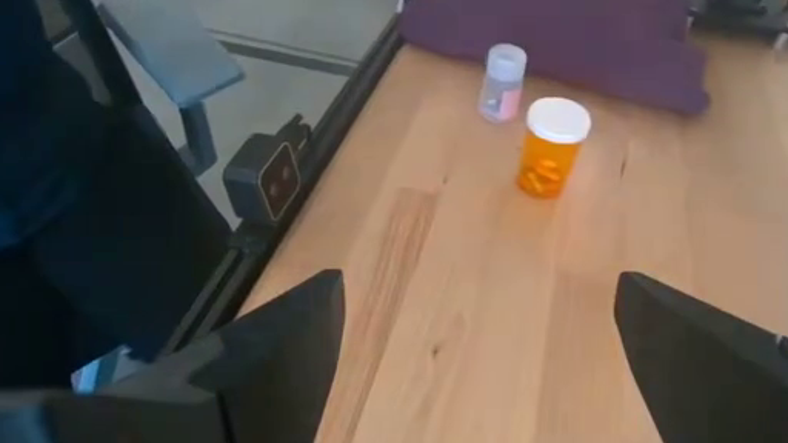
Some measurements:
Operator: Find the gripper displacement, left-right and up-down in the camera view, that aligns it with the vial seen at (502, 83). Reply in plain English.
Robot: 1.7 inches right and 0.6 inches up to line up with the vial seen at (502, 83).
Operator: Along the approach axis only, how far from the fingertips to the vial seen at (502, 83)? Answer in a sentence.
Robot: I'd say 13.1 inches.
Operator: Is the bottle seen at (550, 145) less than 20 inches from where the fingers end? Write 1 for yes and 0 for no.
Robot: 1
